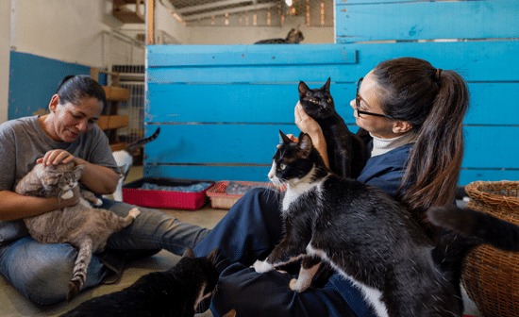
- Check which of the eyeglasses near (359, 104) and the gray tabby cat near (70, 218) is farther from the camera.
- The gray tabby cat.
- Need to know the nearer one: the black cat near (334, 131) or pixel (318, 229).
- Pixel (318, 229).
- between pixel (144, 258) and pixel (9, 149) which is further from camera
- Pixel (144, 258).
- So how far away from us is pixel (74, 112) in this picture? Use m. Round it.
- Roughly 1.3 m.
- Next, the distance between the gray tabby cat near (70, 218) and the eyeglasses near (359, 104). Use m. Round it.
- Roughly 1.0 m.
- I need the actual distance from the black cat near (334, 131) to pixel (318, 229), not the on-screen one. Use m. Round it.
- Roughly 0.5 m.
